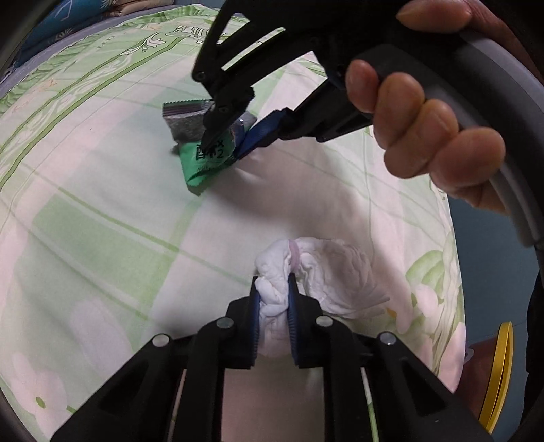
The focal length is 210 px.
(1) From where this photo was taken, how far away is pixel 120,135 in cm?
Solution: about 13.6 centimeters
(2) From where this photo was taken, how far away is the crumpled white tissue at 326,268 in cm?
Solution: about 12.5 centimeters
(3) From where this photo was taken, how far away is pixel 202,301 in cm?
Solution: about 10.7 centimeters
